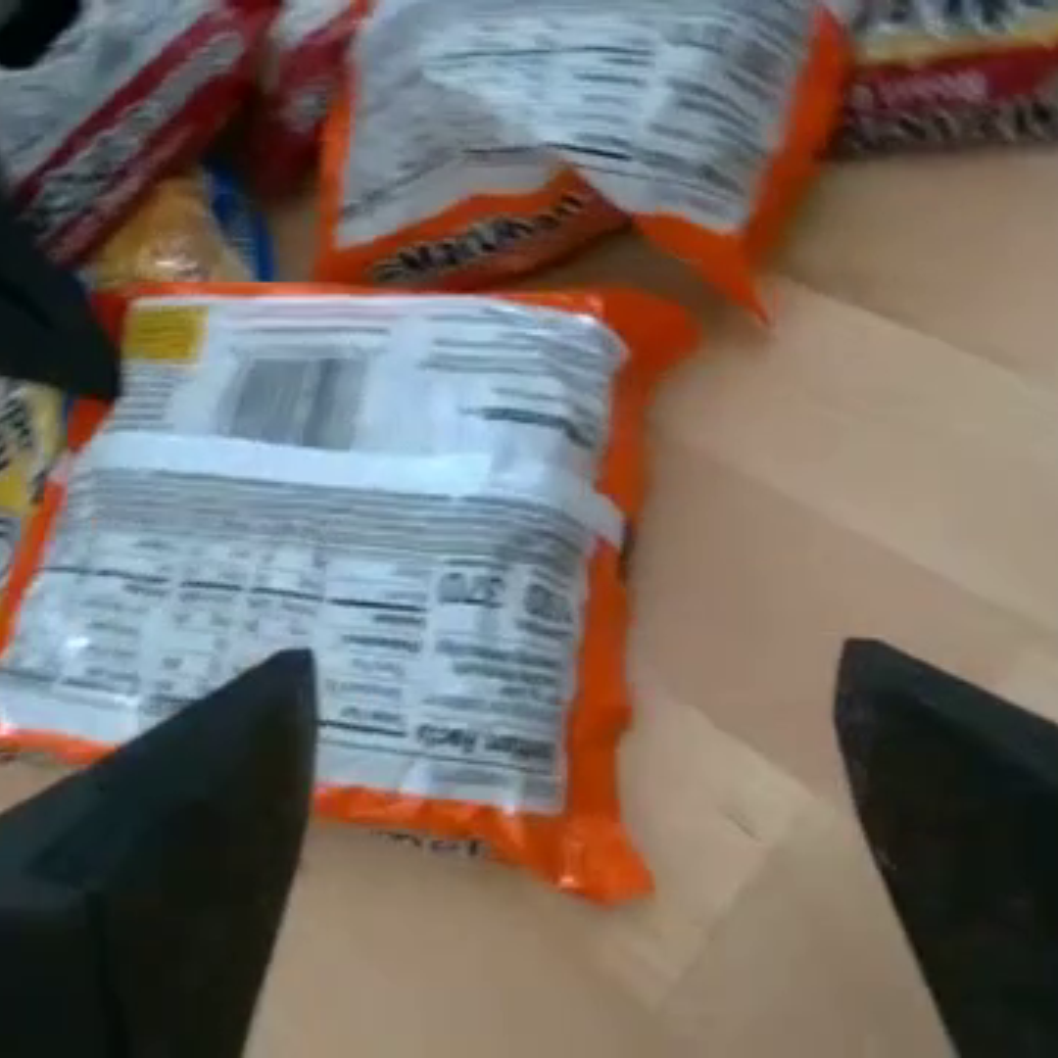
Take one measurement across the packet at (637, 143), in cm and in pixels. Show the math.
Actual size ~ 12.3 cm
Edges: (331, 123), (815, 156)
Size in the image = sqrt((815 - 331)**2 + (156 - 123)**2) = 485 px
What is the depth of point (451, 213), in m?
0.227
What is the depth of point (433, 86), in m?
0.218
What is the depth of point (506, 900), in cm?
17.7
